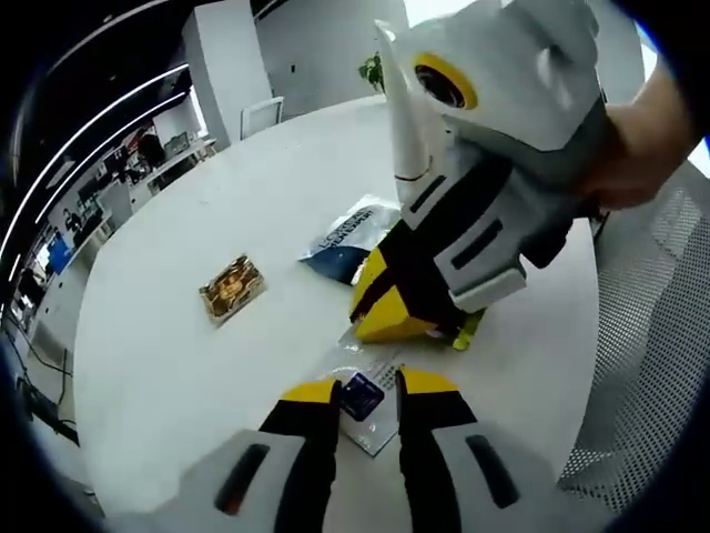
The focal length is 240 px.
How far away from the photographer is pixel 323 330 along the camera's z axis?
0.155 meters

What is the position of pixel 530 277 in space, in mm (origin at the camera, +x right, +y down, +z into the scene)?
(138, 9, 154)

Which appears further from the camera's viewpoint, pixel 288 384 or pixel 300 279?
pixel 300 279

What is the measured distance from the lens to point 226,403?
12.1 centimetres

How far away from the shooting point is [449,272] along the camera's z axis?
0.093 m

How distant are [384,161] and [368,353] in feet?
0.986

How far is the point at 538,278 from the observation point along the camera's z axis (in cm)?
15.1

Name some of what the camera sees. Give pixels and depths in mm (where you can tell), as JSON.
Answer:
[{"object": "small dark blue sachet", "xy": [362, 394], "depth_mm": 120}, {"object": "gold foil packet", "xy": [231, 289], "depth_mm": 196}, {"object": "round white table", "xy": [200, 200], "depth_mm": 401}, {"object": "mesh chair", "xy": [655, 344]}]

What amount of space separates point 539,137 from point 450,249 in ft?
0.199

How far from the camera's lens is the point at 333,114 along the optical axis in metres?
0.815

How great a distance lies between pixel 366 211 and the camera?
0.788 ft

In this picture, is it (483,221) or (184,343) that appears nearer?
(483,221)

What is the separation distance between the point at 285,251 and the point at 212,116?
2964 millimetres

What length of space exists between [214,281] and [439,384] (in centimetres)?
22.3

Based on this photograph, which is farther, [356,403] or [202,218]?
[202,218]

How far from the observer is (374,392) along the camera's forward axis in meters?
0.120

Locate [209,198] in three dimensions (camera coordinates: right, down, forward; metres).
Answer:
(-0.308, -0.138, 0.393)

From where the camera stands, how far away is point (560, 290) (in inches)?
5.43
